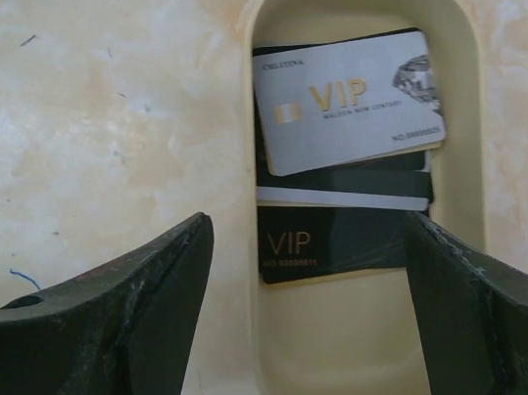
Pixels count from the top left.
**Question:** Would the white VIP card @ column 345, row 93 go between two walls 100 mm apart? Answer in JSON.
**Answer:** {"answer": true}

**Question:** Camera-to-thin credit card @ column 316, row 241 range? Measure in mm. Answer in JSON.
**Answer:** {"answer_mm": 196}

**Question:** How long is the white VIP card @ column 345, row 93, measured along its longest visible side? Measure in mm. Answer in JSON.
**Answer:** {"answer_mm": 84}

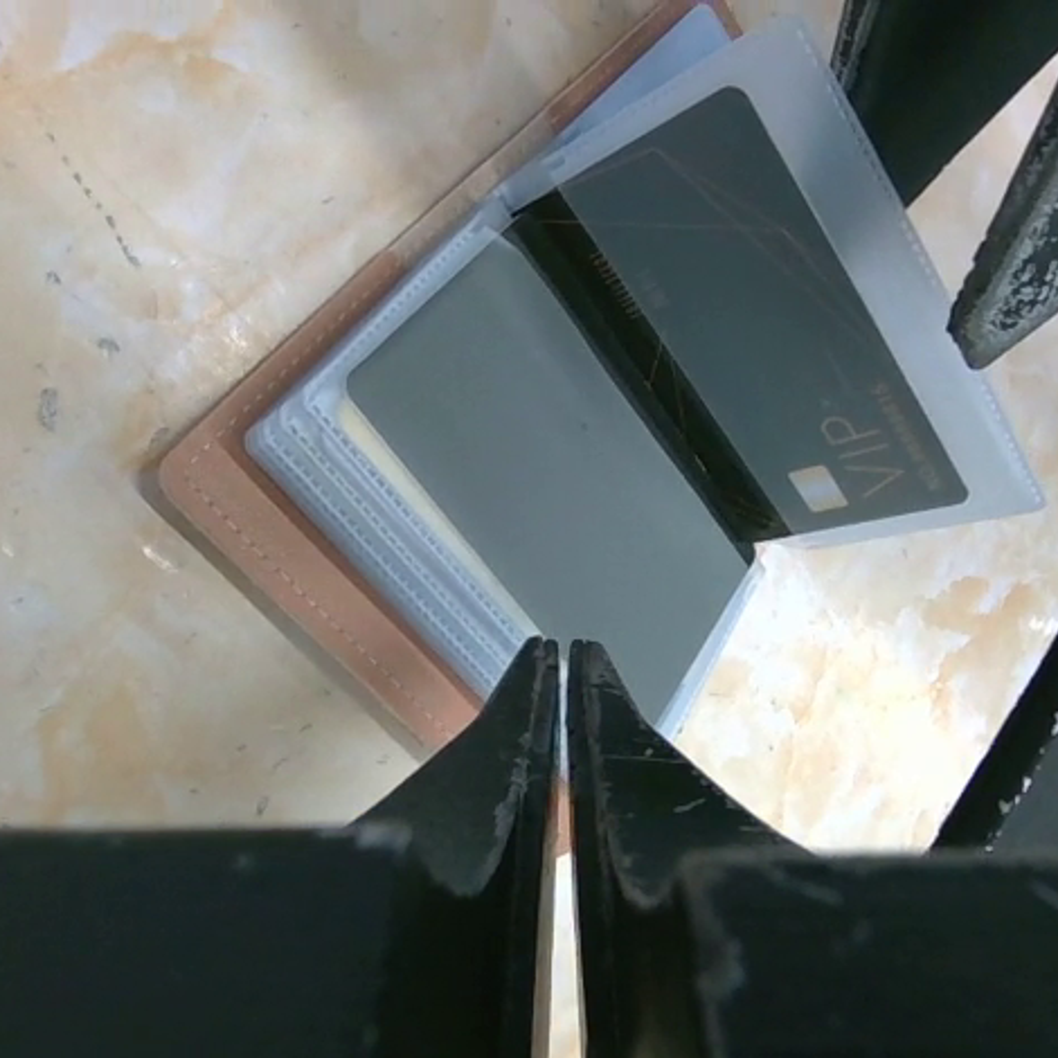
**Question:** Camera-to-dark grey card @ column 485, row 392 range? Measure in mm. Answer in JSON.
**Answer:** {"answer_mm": 163}

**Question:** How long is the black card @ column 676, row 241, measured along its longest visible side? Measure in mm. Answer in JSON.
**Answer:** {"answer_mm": 82}

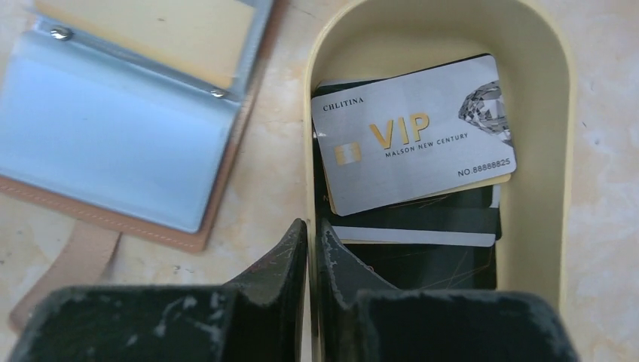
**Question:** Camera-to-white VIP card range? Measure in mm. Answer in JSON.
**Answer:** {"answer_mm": 144}

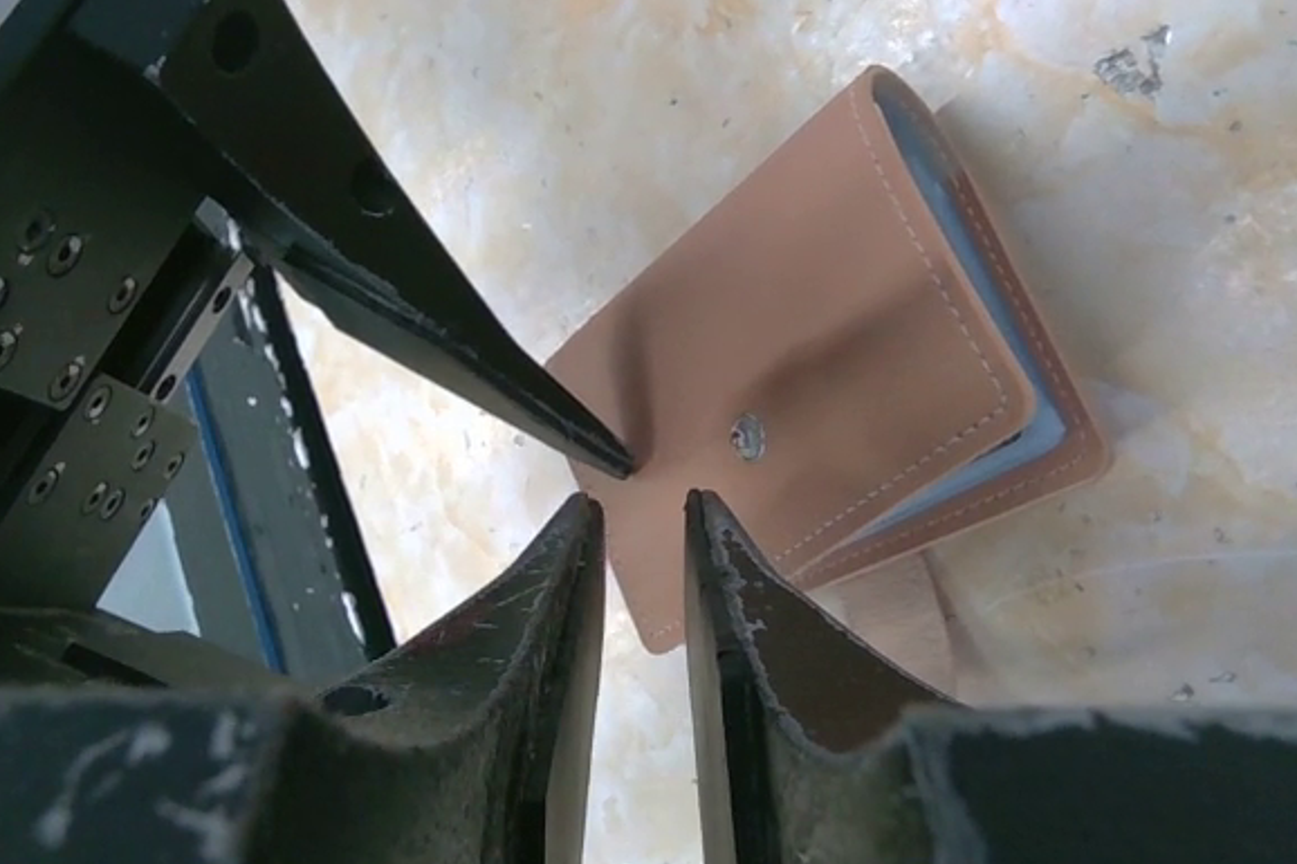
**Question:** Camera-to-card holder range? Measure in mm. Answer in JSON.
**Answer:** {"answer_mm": 162}

